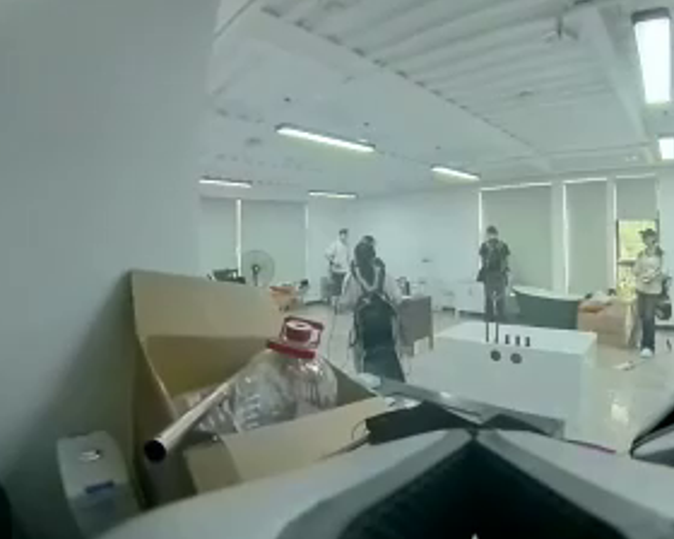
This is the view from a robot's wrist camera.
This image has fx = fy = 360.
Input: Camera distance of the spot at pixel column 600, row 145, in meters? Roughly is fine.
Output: 3.51 m
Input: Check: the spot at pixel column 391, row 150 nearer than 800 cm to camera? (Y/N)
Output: Y
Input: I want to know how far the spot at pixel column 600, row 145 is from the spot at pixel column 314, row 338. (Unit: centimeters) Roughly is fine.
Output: 448 cm
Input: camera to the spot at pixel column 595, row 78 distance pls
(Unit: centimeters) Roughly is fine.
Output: 212 cm
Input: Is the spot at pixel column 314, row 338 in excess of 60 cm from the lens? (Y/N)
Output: Y
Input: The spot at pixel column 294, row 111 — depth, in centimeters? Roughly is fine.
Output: 367 cm
